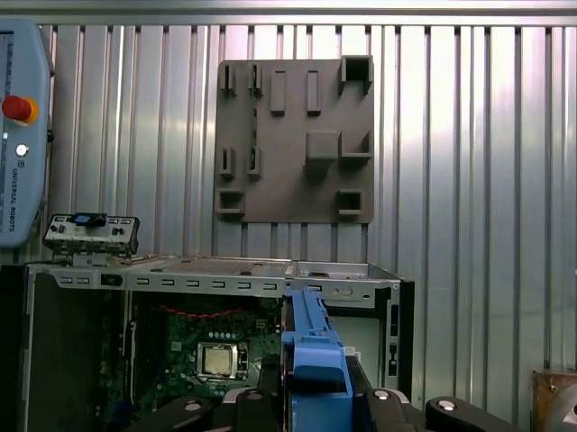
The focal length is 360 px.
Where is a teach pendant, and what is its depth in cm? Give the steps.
Pixel: (18, 135)
Edge pixels: (26, 20), (26, 240)
Size in the image = 240 - 20 = 220 px
True size ≈ 28.7 cm
Distance = focal length · true size / size in the image = 360 · 28.7 / 220 = 47.0 cm
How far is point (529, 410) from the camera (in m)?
0.46
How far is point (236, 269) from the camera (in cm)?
34.0
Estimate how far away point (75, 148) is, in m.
0.49
